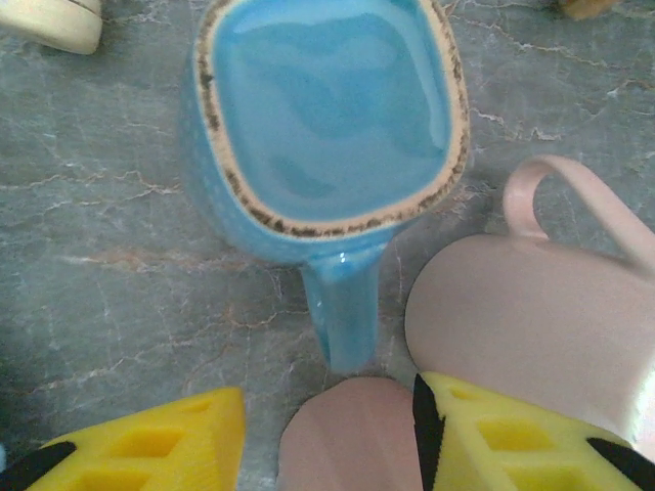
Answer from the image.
- The gripper tips — how far from the upright teal mug at (333,102)?
a. 23.5 cm b. 12.3 cm c. 6.4 cm
- c
- The gripper tips — how far from the pink octagonal mug at (349,440)?
a. 12.1 cm b. 6.7 cm c. 21.8 cm d. 39.4 cm
- b
- The gripper tips — how far from the pale pink mug at (532,317)?
a. 6.8 cm b. 4.6 cm
- a
